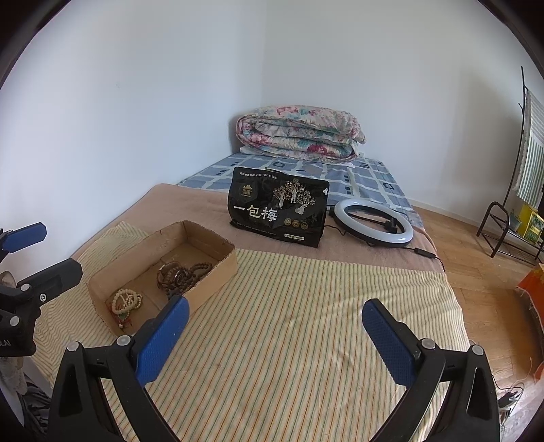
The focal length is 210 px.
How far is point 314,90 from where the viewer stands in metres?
1.27

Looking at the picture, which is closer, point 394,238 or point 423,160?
point 394,238

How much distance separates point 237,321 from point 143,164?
64.5 centimetres

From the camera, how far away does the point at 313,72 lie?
119.2cm

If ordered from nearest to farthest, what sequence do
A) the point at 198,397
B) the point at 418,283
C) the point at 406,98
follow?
1. the point at 198,397
2. the point at 418,283
3. the point at 406,98

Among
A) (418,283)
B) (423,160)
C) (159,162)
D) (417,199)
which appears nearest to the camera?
(418,283)

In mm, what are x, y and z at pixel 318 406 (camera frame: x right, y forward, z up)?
(58, 201, -221)

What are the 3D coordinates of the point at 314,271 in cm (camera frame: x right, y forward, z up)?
(8.1, 41.1, -7.0)

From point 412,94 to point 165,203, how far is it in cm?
175.1

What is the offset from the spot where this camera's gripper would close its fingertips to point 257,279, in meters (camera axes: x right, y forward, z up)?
(-0.032, 0.256, -0.044)

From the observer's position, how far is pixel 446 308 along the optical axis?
30.6 cm

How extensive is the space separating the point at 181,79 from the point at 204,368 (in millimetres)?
964

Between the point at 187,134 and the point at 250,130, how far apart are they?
0.44 metres

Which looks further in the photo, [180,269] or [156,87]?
[156,87]

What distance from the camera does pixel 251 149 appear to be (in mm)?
1188

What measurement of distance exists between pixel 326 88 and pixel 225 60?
31.04 inches

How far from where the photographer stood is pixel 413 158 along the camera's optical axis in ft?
4.32

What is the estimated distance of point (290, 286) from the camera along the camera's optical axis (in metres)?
0.37

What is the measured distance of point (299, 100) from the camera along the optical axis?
4.429ft

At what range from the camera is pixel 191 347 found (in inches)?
10.30

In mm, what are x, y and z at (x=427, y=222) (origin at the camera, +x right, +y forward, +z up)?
(1187, 1294, 104)

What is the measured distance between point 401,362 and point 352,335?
0.27m

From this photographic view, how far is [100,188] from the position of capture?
46.0 cm

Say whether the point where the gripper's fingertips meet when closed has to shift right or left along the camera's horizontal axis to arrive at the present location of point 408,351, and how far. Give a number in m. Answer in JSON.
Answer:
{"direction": "right", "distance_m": 0.048}

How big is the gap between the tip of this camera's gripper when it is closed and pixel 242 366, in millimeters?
191

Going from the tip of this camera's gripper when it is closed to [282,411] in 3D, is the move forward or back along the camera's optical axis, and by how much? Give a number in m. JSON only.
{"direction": "forward", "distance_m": 0.066}

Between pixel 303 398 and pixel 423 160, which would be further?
pixel 423 160
